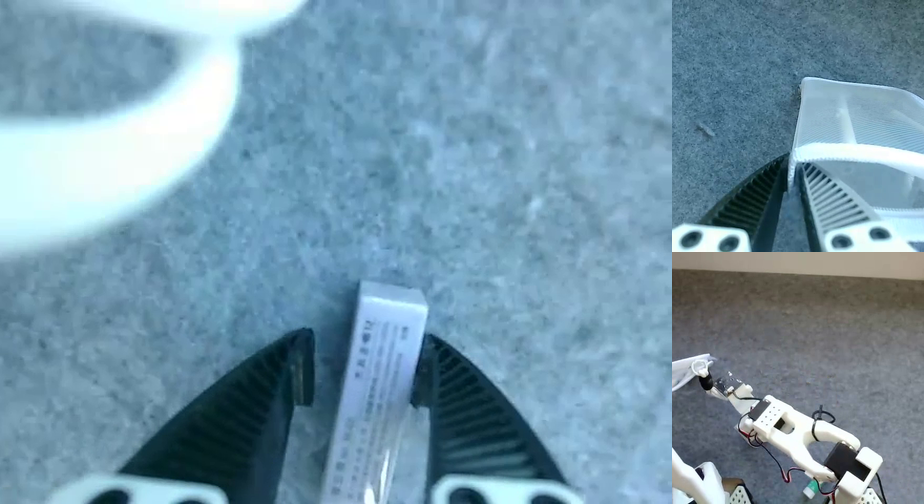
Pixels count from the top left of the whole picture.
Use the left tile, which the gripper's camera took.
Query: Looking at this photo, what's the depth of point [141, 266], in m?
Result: 0.12 m
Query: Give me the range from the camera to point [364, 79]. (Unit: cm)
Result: 11 cm
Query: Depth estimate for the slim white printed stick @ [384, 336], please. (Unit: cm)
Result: 11 cm
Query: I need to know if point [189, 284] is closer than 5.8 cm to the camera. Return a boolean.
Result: false
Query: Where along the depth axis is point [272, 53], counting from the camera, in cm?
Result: 11 cm
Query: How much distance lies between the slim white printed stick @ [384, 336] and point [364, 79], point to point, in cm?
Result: 6 cm
